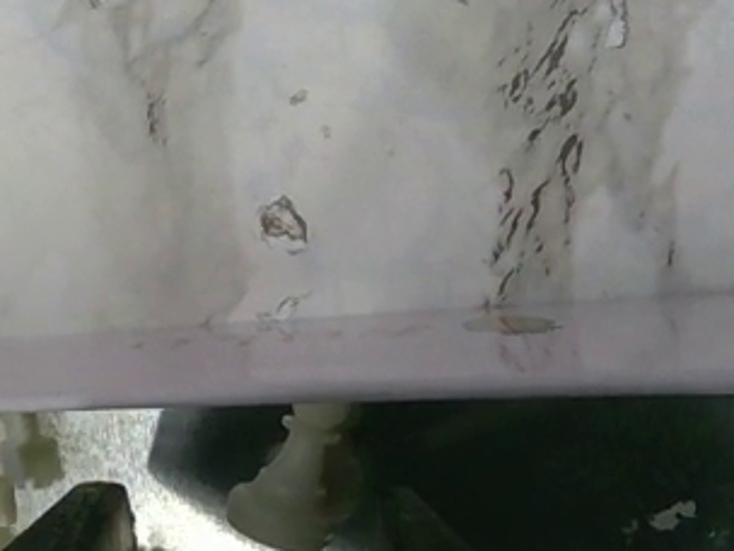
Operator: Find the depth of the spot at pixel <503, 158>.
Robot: Around 14.3 cm
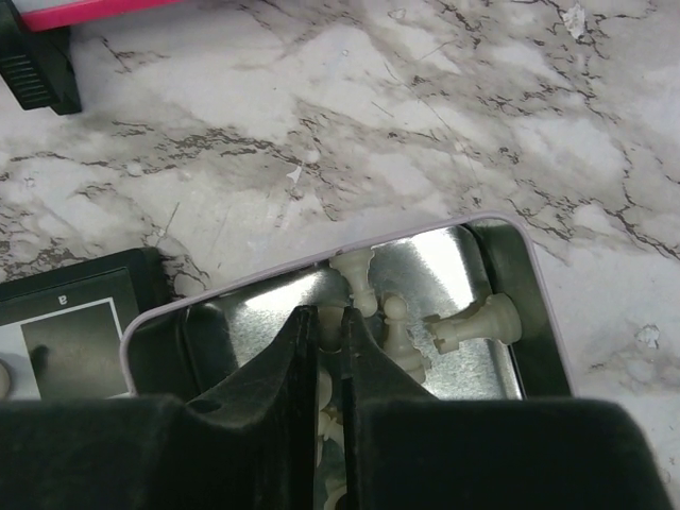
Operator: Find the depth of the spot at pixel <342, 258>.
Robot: Around 15.8 cm
